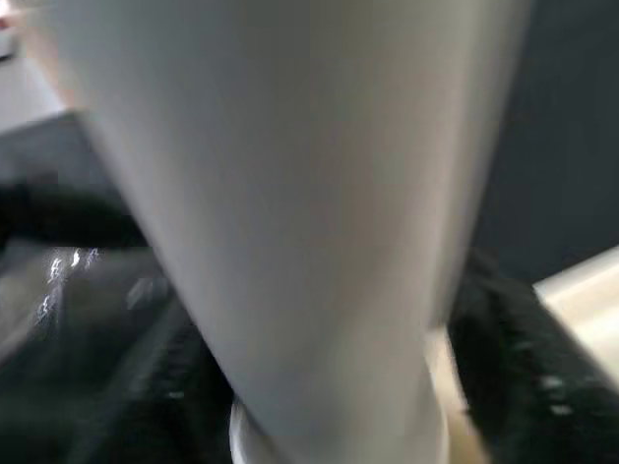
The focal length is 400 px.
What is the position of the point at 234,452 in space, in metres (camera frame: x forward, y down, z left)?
(0.067, 0.037, 0.013)

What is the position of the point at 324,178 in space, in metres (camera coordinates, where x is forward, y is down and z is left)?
(0.049, -0.007, -0.002)

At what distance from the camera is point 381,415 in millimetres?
65

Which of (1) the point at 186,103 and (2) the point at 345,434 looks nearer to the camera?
(1) the point at 186,103

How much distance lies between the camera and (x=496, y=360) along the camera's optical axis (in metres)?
0.066

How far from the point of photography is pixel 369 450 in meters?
0.069

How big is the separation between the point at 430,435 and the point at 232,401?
0.037 metres

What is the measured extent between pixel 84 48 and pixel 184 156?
0.015 metres

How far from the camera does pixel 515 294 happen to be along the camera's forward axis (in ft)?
0.221

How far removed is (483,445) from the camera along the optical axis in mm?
68

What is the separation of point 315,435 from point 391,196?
42mm

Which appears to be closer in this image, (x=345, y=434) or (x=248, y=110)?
(x=248, y=110)

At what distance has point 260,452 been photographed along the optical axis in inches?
2.71

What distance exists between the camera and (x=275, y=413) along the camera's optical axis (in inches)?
2.53

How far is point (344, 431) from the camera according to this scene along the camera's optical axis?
0.065 metres

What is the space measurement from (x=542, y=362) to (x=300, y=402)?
37 mm

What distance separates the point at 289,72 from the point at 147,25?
1.5 centimetres

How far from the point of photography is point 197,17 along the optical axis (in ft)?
0.126

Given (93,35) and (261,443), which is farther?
(261,443)

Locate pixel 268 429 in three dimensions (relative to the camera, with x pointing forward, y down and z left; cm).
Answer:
(6.8, 3.4, 0.7)
